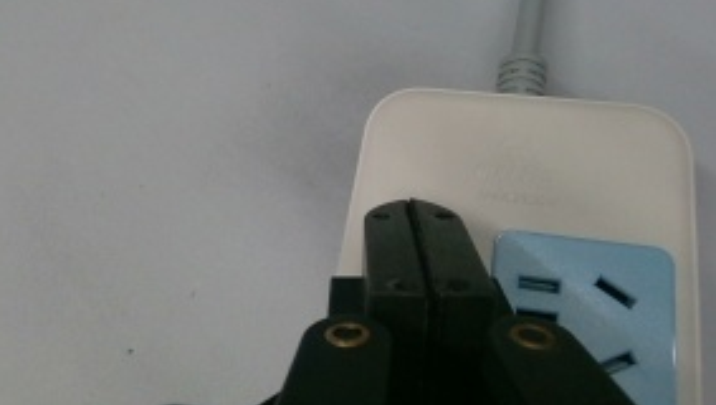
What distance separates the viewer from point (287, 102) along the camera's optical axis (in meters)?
0.165

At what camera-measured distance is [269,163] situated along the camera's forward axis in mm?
159

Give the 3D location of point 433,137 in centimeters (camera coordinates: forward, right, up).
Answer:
(12.4, 1.7, 1.4)

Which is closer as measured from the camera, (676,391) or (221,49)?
(676,391)

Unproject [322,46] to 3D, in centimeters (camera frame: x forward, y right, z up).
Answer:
(17.1, -1.1, 4.8)

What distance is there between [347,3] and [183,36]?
0.181ft

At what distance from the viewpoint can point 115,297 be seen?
15.0 centimetres

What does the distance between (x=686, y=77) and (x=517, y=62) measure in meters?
0.053

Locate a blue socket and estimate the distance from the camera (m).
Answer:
(588, 307), 0.106 m

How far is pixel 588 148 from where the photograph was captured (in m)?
0.118

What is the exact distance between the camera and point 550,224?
0.113 m

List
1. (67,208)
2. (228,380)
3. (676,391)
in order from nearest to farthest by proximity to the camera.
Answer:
(676,391) < (228,380) < (67,208)

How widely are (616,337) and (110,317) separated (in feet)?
0.408

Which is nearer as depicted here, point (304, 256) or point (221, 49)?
point (304, 256)

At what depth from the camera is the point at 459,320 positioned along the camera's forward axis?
0.239 ft

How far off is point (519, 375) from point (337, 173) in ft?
0.324

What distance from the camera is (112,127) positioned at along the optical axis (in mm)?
171

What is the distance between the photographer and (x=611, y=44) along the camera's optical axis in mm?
159
